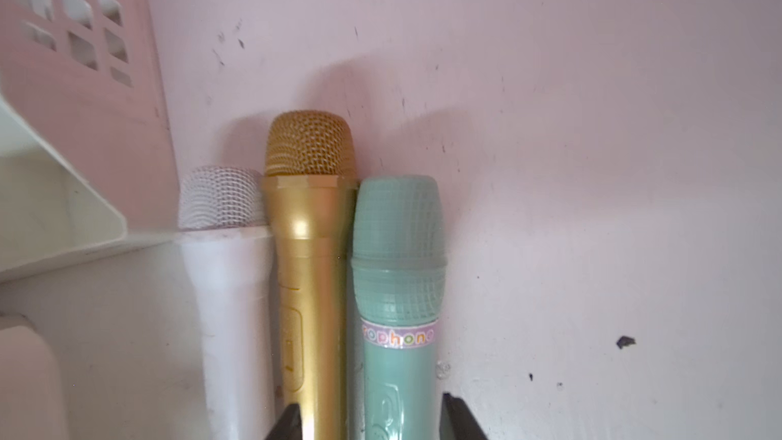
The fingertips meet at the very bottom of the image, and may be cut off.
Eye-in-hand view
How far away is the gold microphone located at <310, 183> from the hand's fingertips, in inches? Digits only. 4
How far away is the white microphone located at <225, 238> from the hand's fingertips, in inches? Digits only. 4
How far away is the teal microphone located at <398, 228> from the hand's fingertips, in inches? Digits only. 3
